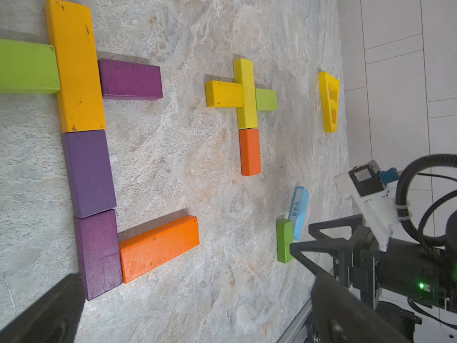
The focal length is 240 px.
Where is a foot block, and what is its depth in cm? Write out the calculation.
Pixel: (148, 250)
Edge pixels: (122, 264), (197, 223)
Apparent size = √((197 − 122)² + (264 − 223)²) = 85 px
Actual size ≈ 8.2 cm
Depth = focal length × actual size / apparent size = 240 × 8.2 / 85 = 23.2 cm
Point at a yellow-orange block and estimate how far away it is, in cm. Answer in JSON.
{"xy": [69, 17], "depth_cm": 17.5}
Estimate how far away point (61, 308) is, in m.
0.078
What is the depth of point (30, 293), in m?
0.164
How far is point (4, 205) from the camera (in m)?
0.156
